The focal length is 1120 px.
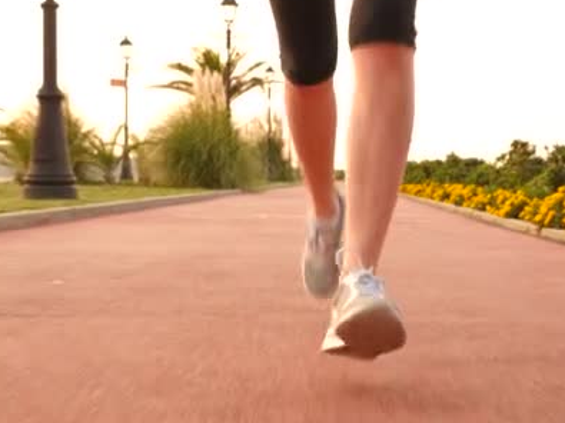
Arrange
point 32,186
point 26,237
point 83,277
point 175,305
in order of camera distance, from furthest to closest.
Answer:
point 32,186, point 26,237, point 83,277, point 175,305

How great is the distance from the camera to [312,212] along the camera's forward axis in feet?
11.7

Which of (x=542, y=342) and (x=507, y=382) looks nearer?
(x=507, y=382)

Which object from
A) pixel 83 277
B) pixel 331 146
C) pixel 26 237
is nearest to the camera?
pixel 331 146

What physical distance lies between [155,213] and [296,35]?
1195 centimetres

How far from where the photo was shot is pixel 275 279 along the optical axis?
616 cm

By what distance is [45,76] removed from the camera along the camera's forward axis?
16438 millimetres

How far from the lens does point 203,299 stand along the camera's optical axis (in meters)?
5.16

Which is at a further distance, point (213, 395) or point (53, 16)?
point (53, 16)

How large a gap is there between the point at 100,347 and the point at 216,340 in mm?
419

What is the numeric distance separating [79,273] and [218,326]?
226 cm

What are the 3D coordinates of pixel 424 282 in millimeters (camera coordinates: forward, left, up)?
(6119, -776, -388)

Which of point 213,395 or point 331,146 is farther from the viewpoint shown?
point 331,146

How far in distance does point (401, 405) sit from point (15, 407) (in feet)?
3.12

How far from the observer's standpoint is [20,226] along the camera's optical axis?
1098 cm

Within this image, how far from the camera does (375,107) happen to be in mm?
3075

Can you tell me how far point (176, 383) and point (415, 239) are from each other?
24.3 feet

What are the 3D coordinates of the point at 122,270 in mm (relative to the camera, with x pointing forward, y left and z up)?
(6551, 930, -345)

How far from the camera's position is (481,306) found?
4980 mm

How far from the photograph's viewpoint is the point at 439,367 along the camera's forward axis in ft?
10.9

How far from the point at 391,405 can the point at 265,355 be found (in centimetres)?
88

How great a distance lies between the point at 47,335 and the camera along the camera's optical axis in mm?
3991

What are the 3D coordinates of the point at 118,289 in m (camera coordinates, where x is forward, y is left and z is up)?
(5.54, 0.81, -0.38)
